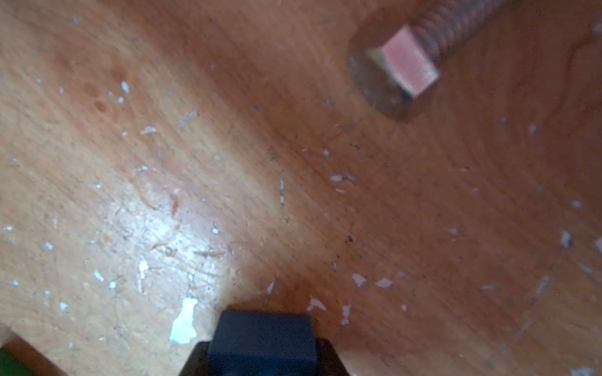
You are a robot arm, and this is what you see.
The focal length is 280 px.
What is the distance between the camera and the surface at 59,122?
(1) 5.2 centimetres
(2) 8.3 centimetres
(2) 8.3 centimetres
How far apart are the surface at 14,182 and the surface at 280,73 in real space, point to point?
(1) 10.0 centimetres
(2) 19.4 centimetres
(1) 10.0 centimetres
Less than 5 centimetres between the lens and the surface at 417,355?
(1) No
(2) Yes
(1) No
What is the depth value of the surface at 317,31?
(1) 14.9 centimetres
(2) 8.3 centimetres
(2) 8.3 centimetres
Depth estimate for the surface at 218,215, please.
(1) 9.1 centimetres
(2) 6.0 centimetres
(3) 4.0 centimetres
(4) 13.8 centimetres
(1) 9.1 centimetres
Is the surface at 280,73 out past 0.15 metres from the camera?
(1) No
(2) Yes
(1) No
